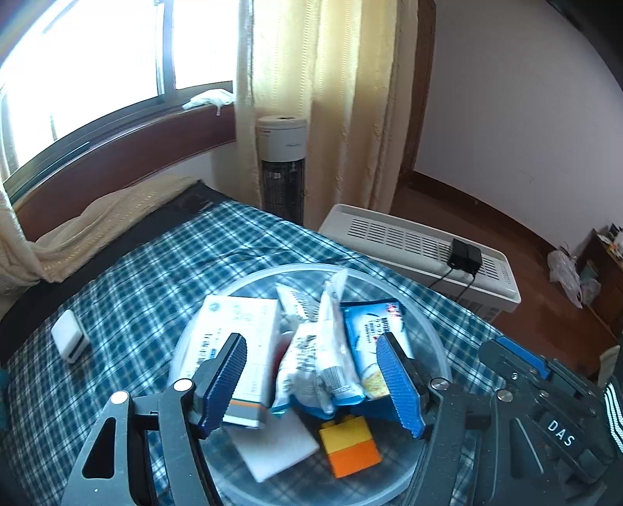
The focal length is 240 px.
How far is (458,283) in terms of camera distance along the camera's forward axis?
1.514 feet

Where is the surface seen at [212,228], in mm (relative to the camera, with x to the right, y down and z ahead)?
(-157, -71, 346)

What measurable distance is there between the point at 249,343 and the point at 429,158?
8.217 feet

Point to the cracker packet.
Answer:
(376,344)

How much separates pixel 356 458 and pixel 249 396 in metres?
0.084

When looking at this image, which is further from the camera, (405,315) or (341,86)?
(341,86)

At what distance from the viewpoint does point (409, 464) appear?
137 mm

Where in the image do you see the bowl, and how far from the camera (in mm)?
(436, 342), 186 mm

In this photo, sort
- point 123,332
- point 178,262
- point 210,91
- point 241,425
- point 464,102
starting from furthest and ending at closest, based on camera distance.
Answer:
point 464,102, point 210,91, point 178,262, point 123,332, point 241,425

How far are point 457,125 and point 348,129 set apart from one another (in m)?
1.762

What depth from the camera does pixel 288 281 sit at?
241 mm

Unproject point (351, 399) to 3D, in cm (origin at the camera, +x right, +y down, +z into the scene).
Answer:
(2.3, 7.5, 12.9)

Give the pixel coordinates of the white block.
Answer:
[69,336]

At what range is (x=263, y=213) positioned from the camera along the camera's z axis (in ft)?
1.234

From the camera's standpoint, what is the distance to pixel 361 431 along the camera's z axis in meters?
0.138

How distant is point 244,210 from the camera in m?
0.381

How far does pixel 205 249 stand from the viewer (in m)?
0.309

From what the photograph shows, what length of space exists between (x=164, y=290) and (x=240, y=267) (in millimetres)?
103

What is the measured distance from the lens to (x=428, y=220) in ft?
5.900
